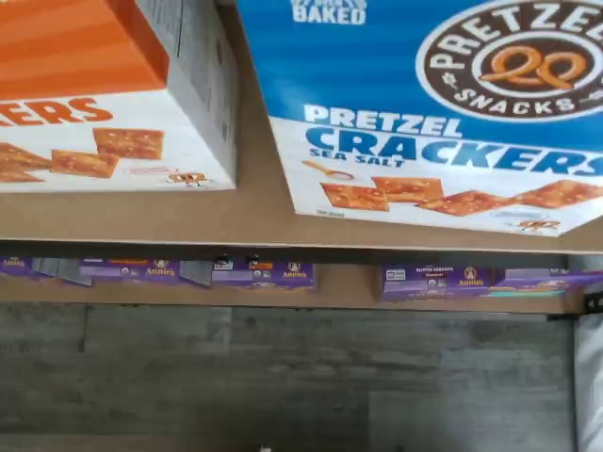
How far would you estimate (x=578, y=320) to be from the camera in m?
0.96

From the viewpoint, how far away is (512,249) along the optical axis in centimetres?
30.6

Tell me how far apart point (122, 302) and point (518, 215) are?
85.2cm

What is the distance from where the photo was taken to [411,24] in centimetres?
12.8

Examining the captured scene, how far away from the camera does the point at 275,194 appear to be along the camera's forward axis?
0.32 meters

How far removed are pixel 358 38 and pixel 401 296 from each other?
70.8cm

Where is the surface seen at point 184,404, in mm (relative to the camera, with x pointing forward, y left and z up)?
(1007, 221, -297)

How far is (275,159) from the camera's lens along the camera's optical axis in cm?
32.3

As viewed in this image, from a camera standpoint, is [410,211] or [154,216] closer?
[410,211]

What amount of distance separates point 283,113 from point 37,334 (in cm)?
101.9

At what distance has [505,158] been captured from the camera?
0.19m

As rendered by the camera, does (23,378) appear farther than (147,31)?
Yes

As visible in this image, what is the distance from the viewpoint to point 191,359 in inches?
40.19

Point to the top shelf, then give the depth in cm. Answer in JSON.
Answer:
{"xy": [255, 212], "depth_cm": 31.8}

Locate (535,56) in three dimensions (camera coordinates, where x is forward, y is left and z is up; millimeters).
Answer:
(134, -53, 42)

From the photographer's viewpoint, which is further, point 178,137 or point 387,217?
point 387,217

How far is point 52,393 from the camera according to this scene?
1.02m
